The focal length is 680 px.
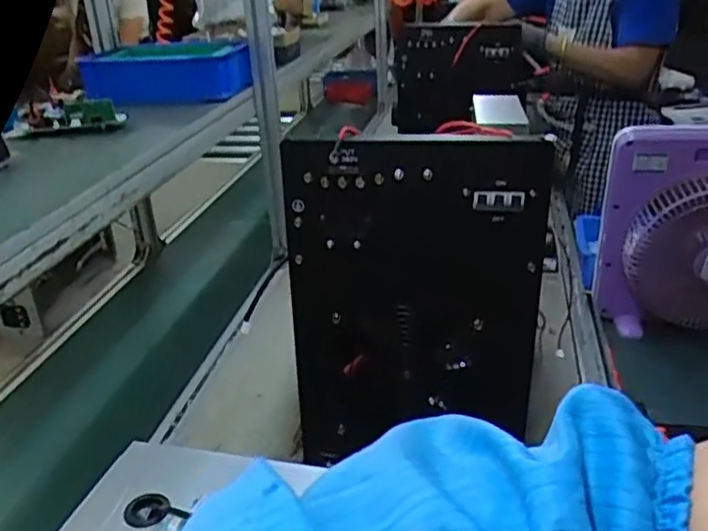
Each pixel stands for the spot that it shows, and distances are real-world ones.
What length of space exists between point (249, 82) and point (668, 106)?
1.302 metres

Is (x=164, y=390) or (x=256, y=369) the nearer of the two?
(x=256, y=369)

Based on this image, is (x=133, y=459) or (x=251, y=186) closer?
(x=133, y=459)

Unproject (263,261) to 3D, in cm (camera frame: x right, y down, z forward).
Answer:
(-20.8, -0.9, 156.9)

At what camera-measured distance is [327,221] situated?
2.407ft

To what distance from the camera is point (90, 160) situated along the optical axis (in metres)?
1.074

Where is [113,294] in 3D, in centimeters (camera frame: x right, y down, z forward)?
(-51.2, 6.3, 145.5)

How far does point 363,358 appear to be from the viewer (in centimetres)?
82.9

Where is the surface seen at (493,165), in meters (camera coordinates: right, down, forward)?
(0.142, -0.102, 0.696)

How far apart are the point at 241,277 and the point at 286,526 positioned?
1.401 metres

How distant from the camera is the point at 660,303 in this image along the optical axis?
1.079 m

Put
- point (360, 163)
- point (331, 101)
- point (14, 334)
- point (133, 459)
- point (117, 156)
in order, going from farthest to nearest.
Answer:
point (331, 101), point (14, 334), point (117, 156), point (360, 163), point (133, 459)

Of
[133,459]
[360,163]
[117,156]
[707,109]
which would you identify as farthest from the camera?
[707,109]

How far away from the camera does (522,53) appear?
1367 millimetres

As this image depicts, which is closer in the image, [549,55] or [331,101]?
[549,55]

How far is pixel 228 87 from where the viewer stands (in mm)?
1208

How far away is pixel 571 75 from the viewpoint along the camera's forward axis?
145.8cm

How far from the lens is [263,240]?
1565 millimetres

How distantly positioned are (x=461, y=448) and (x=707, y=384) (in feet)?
3.010

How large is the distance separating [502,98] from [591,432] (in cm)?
80.5

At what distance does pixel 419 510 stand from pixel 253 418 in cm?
89.5

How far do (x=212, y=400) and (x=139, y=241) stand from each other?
58.4 cm

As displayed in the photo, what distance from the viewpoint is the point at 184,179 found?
1778mm
